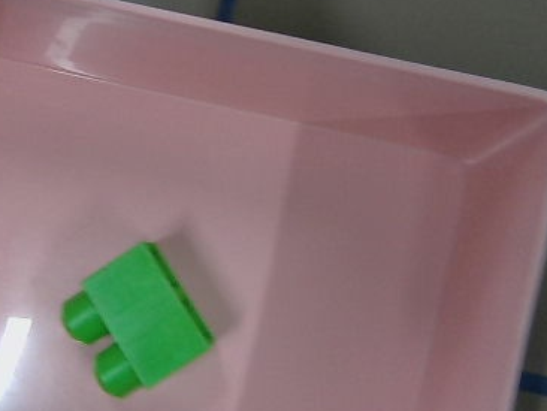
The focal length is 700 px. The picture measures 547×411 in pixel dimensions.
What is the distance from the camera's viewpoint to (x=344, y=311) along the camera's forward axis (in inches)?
14.74

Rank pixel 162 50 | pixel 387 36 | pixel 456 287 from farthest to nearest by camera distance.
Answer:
pixel 387 36, pixel 456 287, pixel 162 50

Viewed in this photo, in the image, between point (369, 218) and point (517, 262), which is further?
point (369, 218)

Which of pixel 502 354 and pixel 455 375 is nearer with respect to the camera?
pixel 502 354

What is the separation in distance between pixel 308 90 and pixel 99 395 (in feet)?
0.640

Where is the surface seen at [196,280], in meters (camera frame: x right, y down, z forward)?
(-0.042, 0.040, 0.374)

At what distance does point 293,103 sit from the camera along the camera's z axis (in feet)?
1.162

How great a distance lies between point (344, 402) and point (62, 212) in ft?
0.602

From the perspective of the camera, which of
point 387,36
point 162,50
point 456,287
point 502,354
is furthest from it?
point 387,36

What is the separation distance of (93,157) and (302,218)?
0.120m

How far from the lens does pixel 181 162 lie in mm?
380

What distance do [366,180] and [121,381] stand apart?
0.166 meters

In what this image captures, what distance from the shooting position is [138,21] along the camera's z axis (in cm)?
28.9

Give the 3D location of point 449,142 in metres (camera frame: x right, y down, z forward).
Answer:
(0.089, -0.032, 0.360)

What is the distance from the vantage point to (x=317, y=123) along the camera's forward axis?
37.8 cm

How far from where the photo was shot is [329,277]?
1.233ft

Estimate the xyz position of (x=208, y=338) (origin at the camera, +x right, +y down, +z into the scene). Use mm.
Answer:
(-32, 66, 345)

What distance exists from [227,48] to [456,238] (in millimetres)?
166

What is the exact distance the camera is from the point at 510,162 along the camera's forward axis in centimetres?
33.1

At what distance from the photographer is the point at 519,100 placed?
290 millimetres

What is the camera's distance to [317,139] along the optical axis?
383 mm

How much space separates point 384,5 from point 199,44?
138 mm
